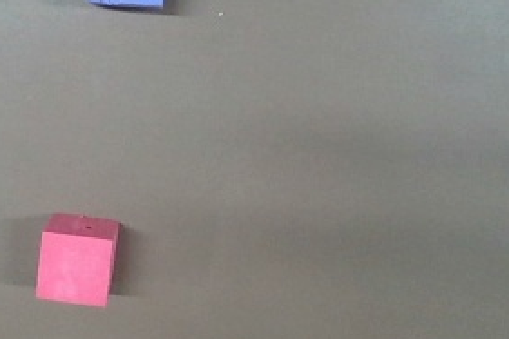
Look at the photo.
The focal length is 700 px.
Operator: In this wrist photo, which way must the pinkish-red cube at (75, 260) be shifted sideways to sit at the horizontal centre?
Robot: Right.
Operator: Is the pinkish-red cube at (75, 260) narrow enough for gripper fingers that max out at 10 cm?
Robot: Yes.
